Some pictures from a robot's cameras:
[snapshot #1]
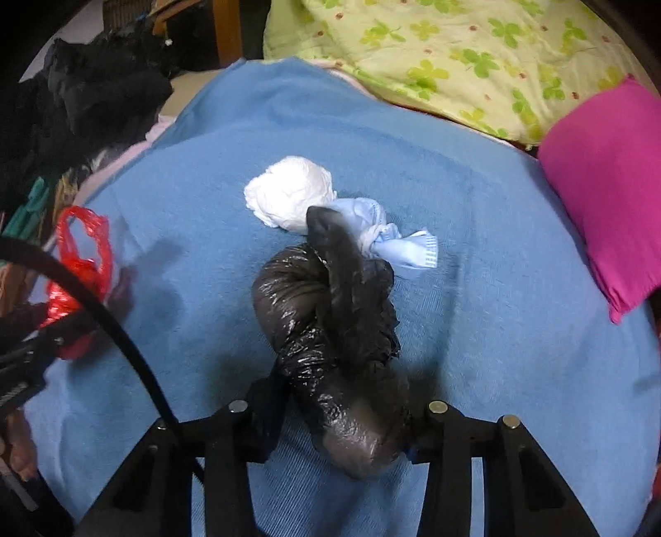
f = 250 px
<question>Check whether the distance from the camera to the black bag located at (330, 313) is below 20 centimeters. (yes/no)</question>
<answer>yes</answer>
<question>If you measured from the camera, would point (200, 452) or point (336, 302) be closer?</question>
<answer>point (200, 452)</answer>
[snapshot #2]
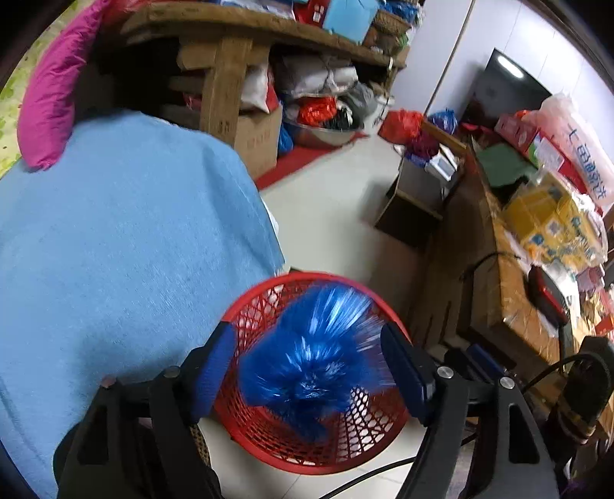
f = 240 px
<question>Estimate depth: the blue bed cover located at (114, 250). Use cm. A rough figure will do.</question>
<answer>roughly 18 centimeters</answer>
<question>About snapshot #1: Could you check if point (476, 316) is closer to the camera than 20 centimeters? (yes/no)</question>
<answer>yes</answer>
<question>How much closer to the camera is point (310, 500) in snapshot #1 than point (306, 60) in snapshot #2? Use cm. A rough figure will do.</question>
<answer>64 centimeters</answer>
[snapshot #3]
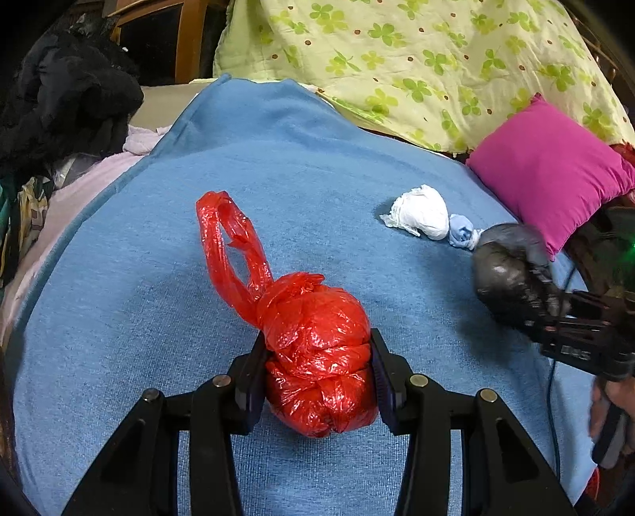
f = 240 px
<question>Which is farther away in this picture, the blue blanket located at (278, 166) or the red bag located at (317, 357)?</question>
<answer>the blue blanket</answer>
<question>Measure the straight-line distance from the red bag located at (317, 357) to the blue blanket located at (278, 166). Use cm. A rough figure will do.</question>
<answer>roughly 27 centimeters</answer>
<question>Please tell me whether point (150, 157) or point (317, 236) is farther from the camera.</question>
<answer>point (150, 157)</answer>
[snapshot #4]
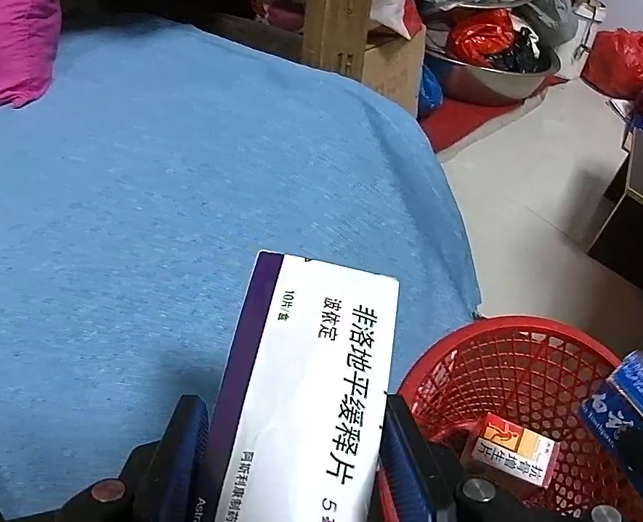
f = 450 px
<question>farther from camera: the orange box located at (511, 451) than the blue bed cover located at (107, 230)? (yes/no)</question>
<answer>yes</answer>
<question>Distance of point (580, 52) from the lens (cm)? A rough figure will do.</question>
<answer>roughly 145 centimeters</answer>
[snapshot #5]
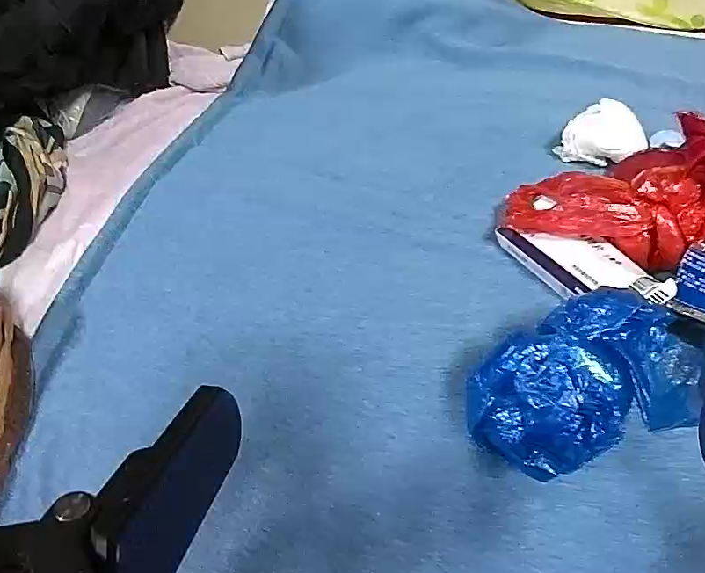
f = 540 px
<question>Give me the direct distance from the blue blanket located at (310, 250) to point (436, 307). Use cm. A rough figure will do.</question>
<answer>roughly 10 centimeters</answer>
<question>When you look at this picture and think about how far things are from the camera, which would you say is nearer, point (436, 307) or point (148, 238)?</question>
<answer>point (436, 307)</answer>
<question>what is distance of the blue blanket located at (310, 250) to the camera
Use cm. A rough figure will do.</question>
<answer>roughly 36 centimeters</answer>
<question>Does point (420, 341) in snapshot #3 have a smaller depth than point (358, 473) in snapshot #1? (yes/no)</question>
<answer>no</answer>
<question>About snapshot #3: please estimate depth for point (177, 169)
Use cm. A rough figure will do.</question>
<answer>roughly 26 centimeters</answer>
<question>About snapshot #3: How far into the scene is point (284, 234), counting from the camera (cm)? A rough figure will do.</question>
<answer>roughly 21 centimeters</answer>
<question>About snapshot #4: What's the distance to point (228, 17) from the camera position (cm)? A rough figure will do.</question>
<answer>roughly 75 centimeters</answer>
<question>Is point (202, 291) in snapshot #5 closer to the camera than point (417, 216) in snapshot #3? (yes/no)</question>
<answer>no</answer>
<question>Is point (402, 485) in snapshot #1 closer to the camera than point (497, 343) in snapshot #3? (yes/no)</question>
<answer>yes</answer>
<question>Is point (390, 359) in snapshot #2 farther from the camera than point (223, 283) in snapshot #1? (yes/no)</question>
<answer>no</answer>
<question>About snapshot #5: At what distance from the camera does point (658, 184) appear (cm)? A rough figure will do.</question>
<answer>roughly 27 centimeters</answer>
